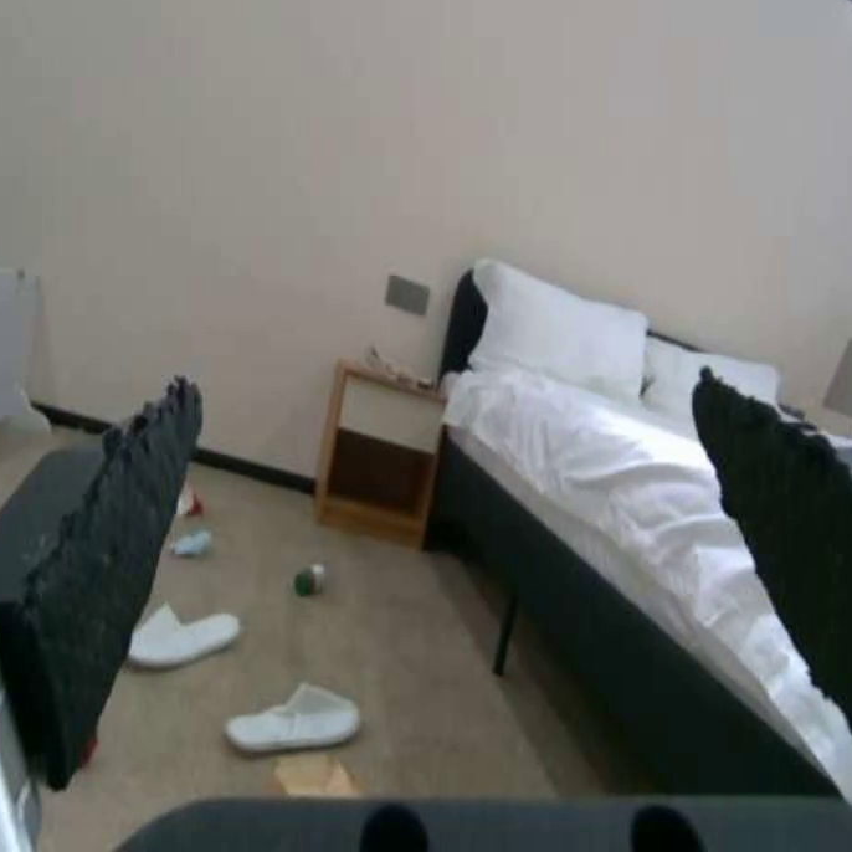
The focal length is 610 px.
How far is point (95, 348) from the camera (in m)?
2.29
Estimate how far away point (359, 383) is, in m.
2.16
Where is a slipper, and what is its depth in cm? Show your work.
Location: (314, 717)
Opposite edges: (227, 723), (358, 711)
Size in the image = √((358 - 227)² + (723 - 711)²) = 132 px
Physical size ≈ 24.8 cm
Depth = focal length × physical size / size in the image = 610 × 24.8 / 132 = 114.6 cm
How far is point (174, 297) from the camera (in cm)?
232.5
